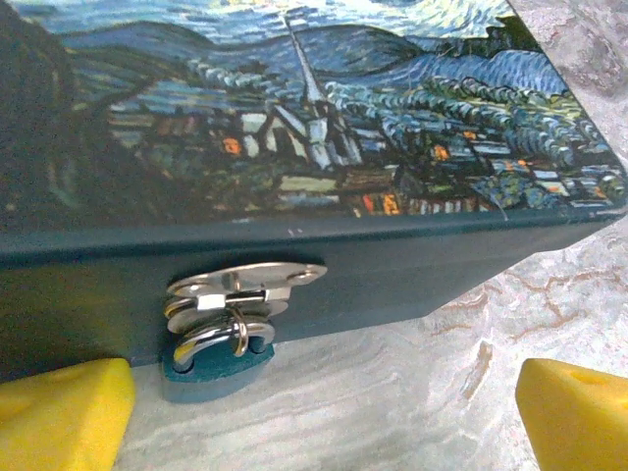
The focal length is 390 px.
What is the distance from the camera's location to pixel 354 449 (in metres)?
0.110

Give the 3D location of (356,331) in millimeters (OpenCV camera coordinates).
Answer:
(13, 31, 128)

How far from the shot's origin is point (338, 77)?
0.071 meters

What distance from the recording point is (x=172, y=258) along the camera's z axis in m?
0.051

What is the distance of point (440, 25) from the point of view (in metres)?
0.090

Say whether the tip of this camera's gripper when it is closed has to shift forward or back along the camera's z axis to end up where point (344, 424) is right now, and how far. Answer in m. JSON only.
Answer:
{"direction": "forward", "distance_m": 0.019}

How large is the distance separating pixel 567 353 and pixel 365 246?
5.40 inches

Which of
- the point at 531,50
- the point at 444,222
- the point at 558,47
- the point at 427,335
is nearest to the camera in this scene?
the point at 444,222

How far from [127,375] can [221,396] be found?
0.025 metres

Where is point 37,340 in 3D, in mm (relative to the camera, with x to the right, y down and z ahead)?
(-51, 19, 69)

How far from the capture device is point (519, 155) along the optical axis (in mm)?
75

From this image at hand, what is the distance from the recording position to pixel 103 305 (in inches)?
2.40

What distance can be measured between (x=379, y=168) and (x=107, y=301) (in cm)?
4.8

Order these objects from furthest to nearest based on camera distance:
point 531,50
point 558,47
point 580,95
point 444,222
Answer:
point 558,47
point 580,95
point 531,50
point 444,222

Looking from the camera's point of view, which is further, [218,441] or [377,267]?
[218,441]

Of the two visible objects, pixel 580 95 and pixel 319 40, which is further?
pixel 580 95

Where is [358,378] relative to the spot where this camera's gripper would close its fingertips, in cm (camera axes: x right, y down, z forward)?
(1.1, 0.9, 2.7)

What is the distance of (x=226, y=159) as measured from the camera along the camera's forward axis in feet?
0.185

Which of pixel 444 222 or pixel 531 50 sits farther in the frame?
pixel 531 50

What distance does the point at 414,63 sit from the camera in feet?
0.262

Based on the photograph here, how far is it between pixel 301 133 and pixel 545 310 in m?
0.145

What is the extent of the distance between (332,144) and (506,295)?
0.126 meters

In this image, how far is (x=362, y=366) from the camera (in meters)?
0.122

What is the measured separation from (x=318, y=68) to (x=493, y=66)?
4.4 centimetres

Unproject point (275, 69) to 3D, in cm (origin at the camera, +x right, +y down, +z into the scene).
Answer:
(-0.8, -2.9, 6.8)

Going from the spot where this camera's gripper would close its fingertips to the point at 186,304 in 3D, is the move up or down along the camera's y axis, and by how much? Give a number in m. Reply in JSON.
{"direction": "up", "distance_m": 0.023}

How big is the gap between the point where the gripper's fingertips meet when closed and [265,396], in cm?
2.5
